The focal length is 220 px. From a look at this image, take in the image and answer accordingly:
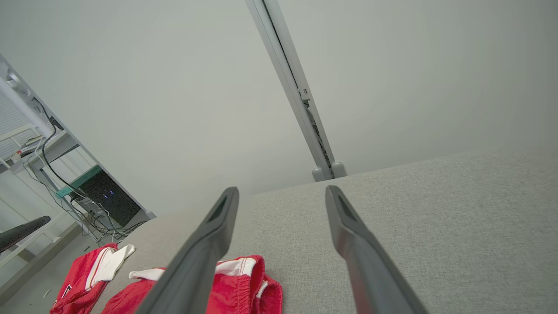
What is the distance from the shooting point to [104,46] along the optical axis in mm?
678

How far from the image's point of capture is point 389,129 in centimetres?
62.3

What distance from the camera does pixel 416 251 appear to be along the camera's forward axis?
24.5 centimetres

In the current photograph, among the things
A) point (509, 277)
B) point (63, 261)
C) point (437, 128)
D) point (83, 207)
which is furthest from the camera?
point (63, 261)

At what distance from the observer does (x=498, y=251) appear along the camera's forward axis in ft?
0.687

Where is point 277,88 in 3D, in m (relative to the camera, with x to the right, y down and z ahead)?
(0.000, -0.199, 0.634)

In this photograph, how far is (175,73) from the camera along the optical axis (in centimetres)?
67.7

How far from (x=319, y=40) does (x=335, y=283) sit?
0.537 metres

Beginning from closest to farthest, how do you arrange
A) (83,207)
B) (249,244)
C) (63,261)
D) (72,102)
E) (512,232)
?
1. (512,232)
2. (249,244)
3. (72,102)
4. (83,207)
5. (63,261)

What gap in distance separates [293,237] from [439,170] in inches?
10.53

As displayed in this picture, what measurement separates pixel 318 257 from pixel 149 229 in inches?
21.69

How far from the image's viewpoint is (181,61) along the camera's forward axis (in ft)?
2.140

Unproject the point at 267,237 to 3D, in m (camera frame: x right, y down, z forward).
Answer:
(-0.016, 0.139, 0.367)

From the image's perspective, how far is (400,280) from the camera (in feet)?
0.198

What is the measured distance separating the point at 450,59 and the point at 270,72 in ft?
1.468

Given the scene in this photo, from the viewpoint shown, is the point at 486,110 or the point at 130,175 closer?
the point at 486,110

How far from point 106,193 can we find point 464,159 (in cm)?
212.1

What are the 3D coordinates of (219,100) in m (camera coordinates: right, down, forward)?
(-0.186, -0.179, 0.695)

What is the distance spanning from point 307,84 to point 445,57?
33.8cm

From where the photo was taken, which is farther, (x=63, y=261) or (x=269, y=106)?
(x=63, y=261)

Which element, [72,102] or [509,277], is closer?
[509,277]

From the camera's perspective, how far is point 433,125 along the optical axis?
1.919ft

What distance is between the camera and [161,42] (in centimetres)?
63.3
